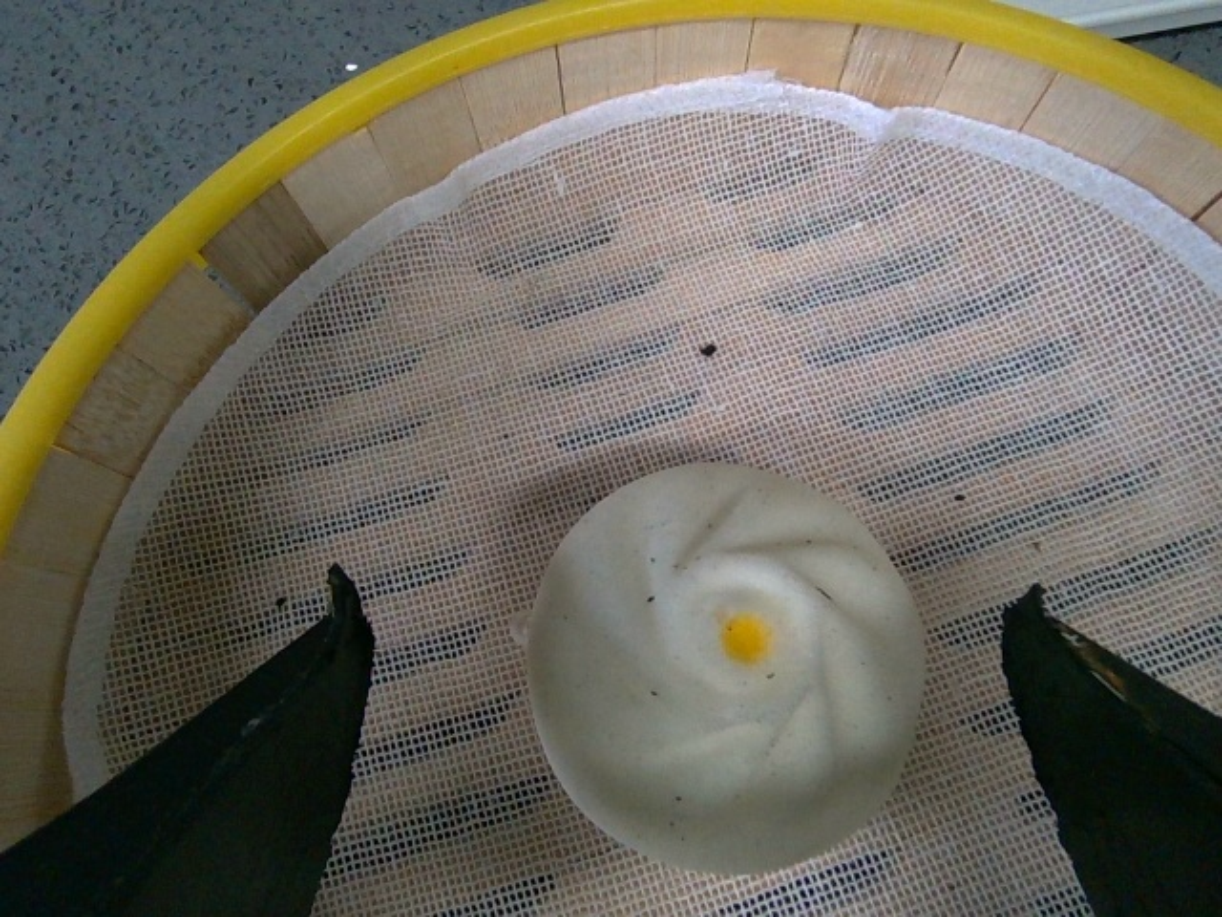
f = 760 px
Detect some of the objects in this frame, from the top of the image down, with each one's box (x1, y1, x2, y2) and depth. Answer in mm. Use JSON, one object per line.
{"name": "round bamboo steamer basket", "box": [0, 0, 1222, 848], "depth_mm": 111}
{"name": "white mesh steamer cloth", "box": [65, 75, 1222, 917], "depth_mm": 143}
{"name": "white plastic object", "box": [527, 464, 924, 873], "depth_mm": 92}

